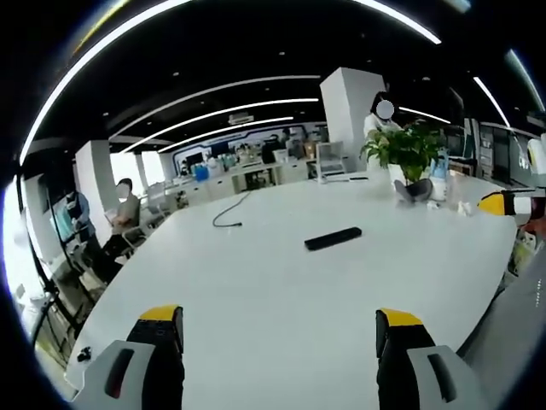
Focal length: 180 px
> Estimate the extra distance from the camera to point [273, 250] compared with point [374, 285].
6.9 inches.
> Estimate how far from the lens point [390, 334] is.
2.6 inches.
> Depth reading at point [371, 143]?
28.0 inches.
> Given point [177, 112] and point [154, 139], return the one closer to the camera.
Point [177, 112].
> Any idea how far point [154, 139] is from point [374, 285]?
228.9 inches.
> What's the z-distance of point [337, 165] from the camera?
110.9 inches.
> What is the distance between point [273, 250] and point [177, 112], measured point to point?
181.1 inches.
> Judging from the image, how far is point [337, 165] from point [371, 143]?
88.1 inches.
